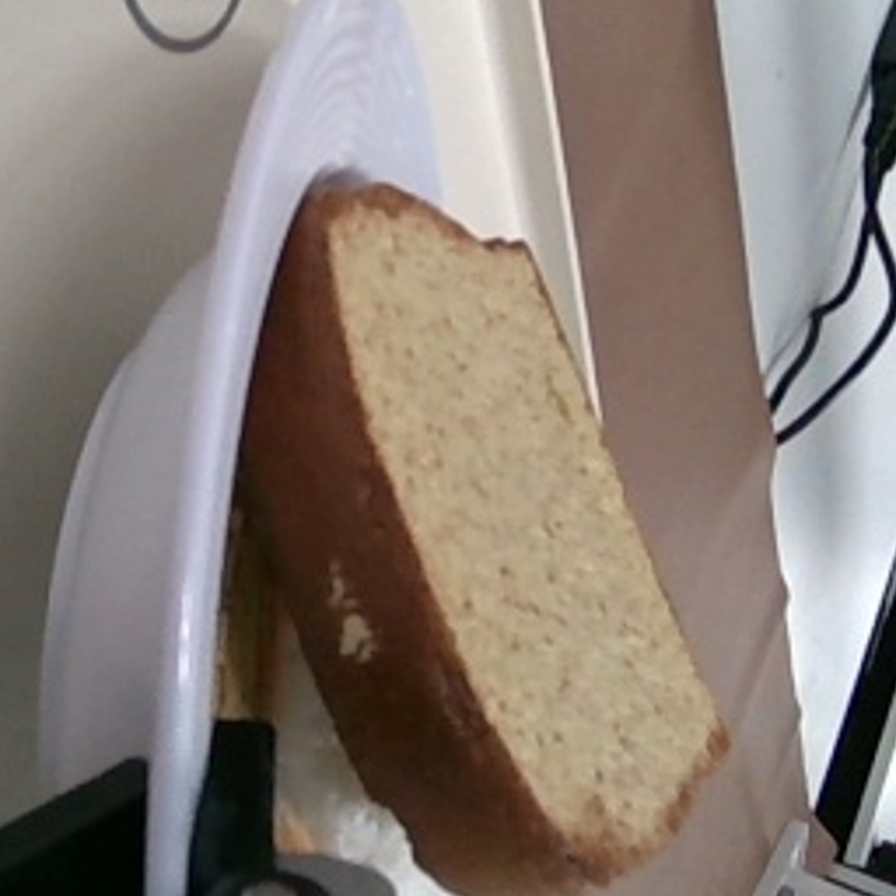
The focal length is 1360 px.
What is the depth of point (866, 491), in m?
1.06
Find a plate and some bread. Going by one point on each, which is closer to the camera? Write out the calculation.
Plate: at (341, 110), depth ≈ 19.6 cm
Bread: at (435, 495), depth ≈ 17.3 cm
Depths: 17.3 < 19.6
Answer: bread
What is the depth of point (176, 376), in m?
0.17
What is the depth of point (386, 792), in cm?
16.8
